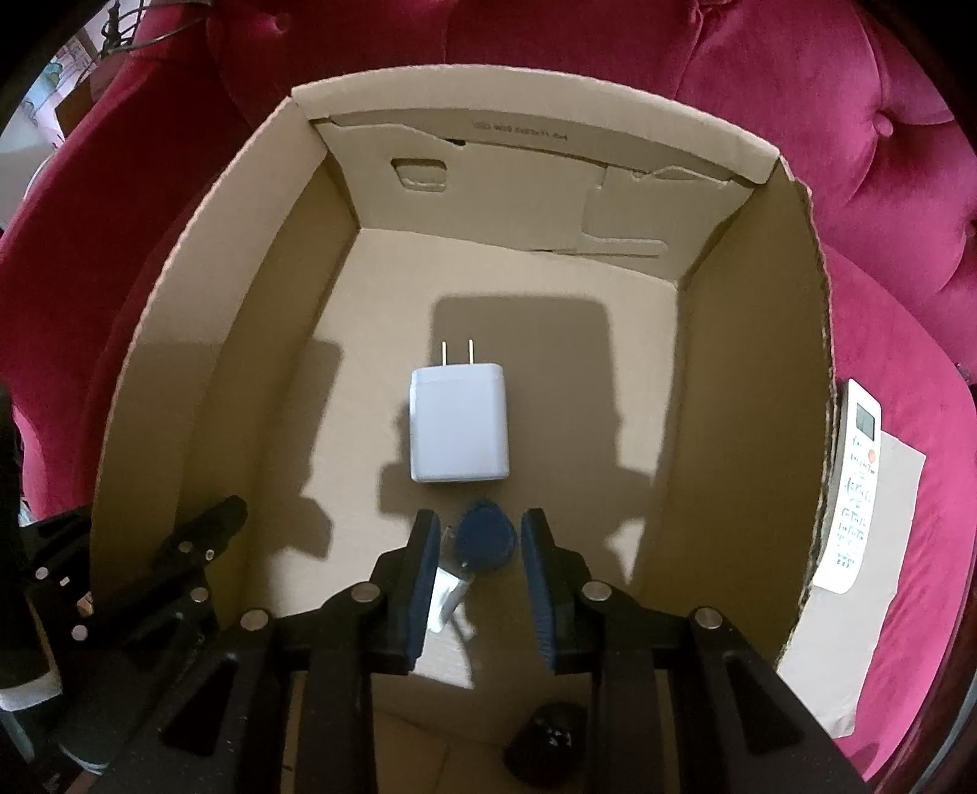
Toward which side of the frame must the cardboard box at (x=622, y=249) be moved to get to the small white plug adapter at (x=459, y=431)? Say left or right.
left
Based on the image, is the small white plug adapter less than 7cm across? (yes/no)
yes
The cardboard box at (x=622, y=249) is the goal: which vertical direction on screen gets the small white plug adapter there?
up
